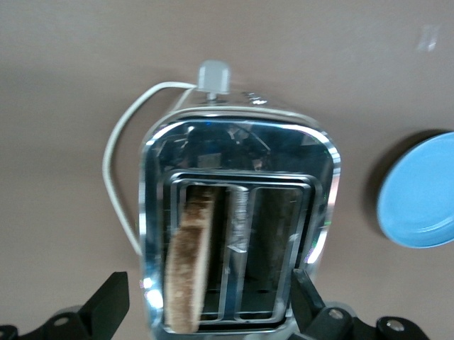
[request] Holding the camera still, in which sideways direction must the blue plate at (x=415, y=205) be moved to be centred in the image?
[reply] Left.
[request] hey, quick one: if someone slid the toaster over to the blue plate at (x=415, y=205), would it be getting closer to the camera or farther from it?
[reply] Farther.
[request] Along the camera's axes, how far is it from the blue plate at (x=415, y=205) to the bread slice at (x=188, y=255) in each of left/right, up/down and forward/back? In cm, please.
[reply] Left 32.7 centimeters, down 0.3 centimeters, back 25.8 centimeters.
